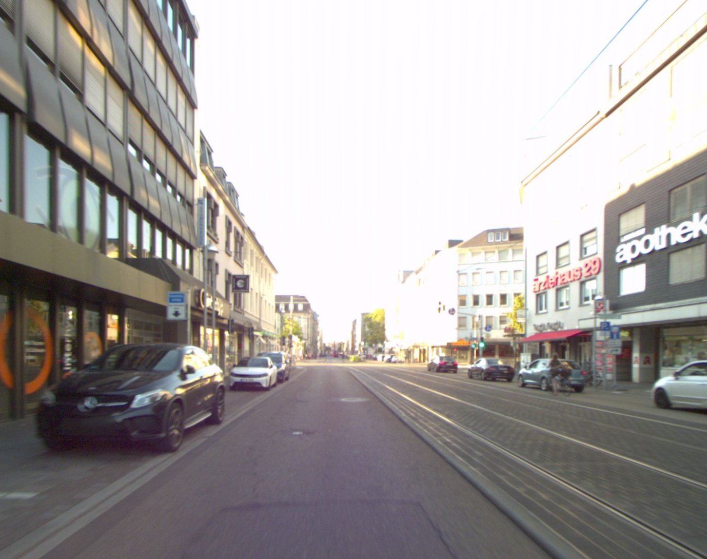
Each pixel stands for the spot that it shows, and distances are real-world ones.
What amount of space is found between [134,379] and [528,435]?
7.29 metres

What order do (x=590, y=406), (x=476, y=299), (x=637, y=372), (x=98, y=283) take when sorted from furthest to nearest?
(x=476, y=299) > (x=637, y=372) > (x=590, y=406) > (x=98, y=283)

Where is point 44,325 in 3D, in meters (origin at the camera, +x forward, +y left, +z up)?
(10.81, 7.42, -1.11)

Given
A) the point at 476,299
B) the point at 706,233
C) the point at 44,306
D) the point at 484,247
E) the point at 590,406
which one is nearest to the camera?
the point at 44,306

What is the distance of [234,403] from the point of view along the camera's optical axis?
48.5 feet

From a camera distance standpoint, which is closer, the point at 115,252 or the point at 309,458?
the point at 309,458

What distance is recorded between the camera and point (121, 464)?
6488 millimetres

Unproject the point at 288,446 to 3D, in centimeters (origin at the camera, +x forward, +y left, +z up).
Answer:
(806, 120, -303)

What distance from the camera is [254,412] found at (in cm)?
1260

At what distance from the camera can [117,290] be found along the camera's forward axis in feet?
36.2

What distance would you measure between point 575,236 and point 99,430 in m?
33.3

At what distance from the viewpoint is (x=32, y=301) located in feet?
35.9

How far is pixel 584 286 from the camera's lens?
3184cm

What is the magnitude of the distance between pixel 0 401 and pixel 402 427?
857cm

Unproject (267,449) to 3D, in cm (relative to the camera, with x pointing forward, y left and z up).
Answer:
(772, 152, -297)

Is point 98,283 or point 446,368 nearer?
point 98,283

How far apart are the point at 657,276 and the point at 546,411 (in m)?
16.2

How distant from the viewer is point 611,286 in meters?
28.4

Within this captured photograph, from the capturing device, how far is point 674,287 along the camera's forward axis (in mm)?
23441

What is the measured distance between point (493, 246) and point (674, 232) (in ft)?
142

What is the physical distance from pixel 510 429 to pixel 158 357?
7.20 metres

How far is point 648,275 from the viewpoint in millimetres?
25277

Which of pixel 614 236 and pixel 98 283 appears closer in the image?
pixel 98 283
